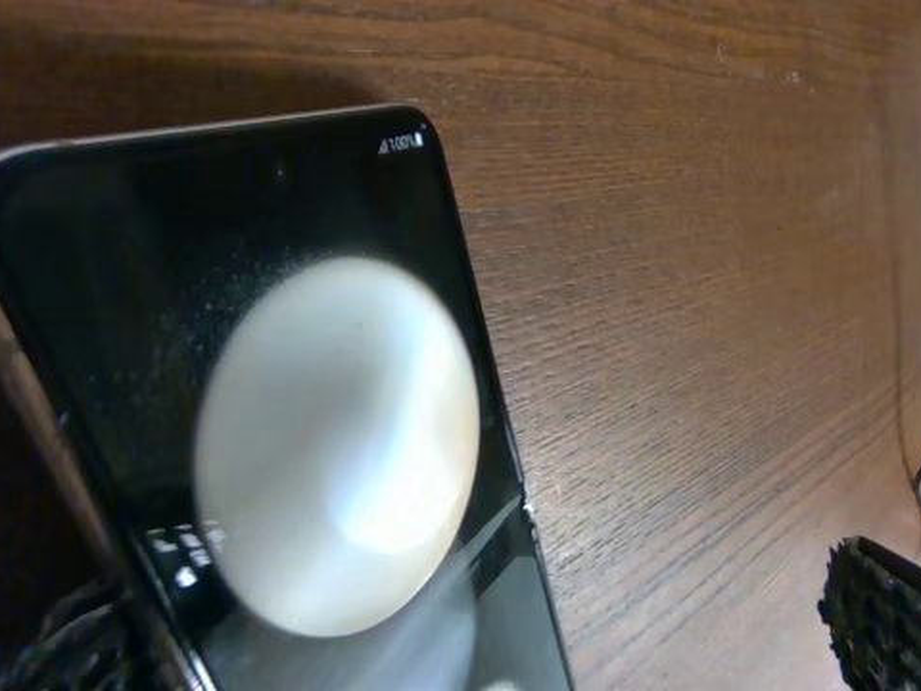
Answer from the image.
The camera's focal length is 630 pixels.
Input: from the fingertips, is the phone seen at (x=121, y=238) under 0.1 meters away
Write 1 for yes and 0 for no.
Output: 1
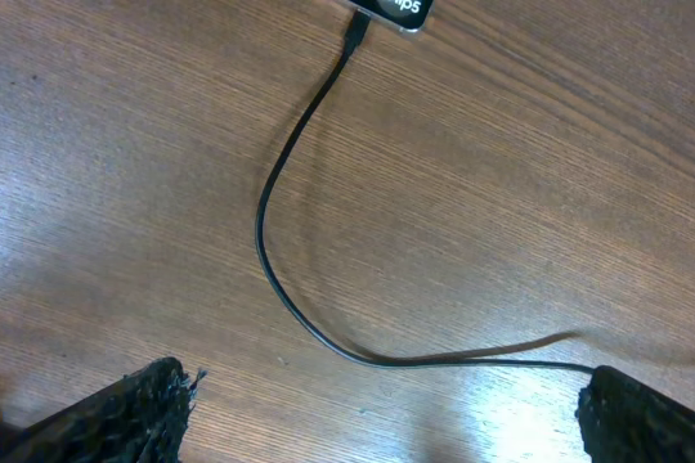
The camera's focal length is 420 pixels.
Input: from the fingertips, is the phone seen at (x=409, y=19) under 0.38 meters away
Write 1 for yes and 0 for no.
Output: 1
